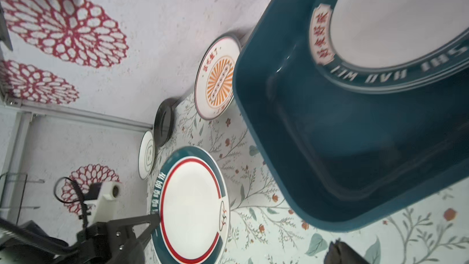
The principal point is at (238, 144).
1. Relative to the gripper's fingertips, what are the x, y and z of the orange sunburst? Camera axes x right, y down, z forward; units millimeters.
-45, -177, 346
